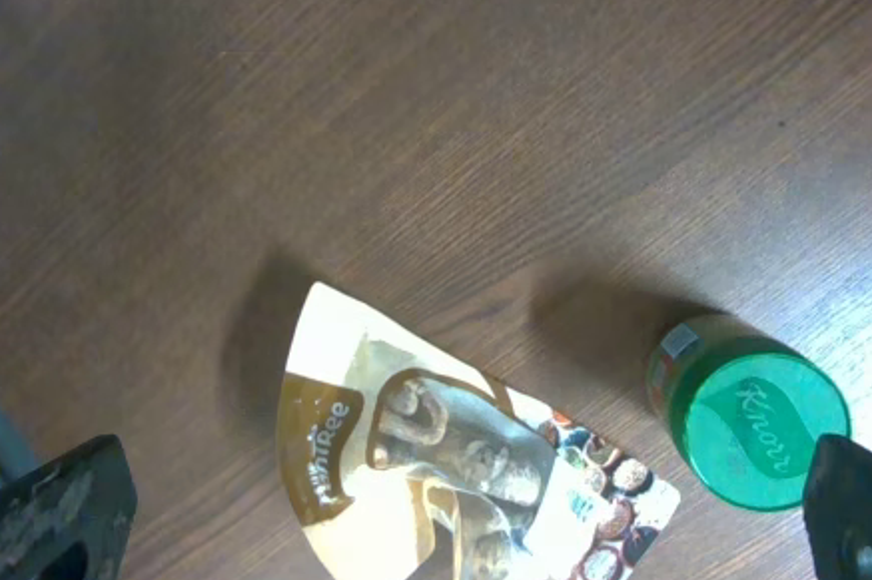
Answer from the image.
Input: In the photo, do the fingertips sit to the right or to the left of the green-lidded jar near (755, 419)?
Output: left
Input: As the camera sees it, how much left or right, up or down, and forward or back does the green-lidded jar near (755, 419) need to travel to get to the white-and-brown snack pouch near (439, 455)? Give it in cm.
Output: left: 12.7 centimetres, down: 3.4 centimetres and forward: 5.8 centimetres
